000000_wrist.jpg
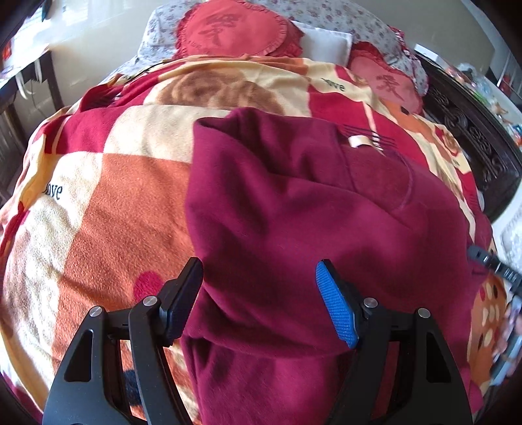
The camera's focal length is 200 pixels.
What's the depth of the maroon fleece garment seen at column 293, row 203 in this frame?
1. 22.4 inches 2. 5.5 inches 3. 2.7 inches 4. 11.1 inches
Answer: 2
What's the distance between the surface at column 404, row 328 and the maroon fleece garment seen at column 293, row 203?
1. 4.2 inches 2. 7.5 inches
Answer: 1
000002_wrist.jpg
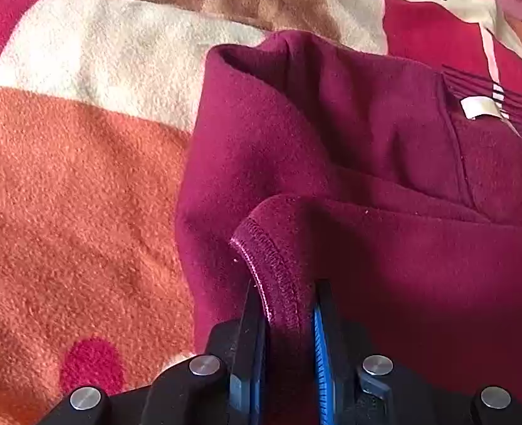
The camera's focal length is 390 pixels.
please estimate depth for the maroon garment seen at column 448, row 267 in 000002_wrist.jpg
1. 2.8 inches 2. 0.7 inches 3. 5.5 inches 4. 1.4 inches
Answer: 3
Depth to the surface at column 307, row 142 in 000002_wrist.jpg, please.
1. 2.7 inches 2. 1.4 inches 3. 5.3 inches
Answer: 3
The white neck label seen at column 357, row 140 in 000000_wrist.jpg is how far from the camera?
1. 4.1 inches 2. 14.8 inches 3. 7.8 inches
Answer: 3
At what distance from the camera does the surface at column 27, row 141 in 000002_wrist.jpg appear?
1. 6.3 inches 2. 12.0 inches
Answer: 1
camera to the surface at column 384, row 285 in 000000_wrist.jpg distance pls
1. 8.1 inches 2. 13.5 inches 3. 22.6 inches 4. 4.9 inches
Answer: 4
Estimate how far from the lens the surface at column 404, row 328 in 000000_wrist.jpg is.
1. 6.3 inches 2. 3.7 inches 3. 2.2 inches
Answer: 3
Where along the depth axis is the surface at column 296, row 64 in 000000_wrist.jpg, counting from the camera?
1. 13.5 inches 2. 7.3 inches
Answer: 1
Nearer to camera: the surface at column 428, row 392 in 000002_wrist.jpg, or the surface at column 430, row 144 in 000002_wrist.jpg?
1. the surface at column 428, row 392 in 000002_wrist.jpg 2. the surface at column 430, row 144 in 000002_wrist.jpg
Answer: 1
